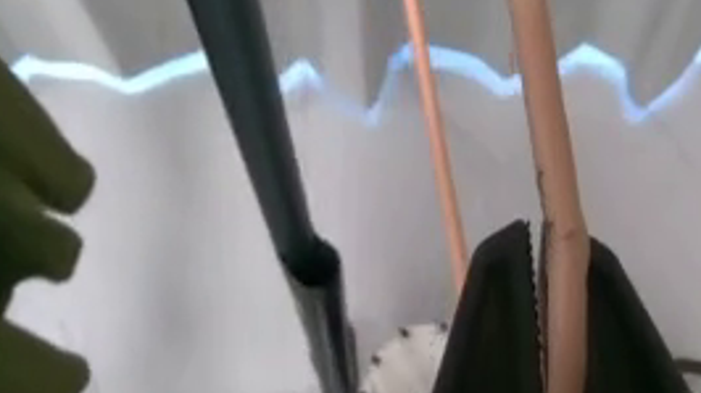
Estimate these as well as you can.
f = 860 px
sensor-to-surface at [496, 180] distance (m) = 1.27
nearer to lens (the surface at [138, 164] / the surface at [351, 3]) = surface at [351, 3]
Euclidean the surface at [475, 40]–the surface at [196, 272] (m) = 0.52
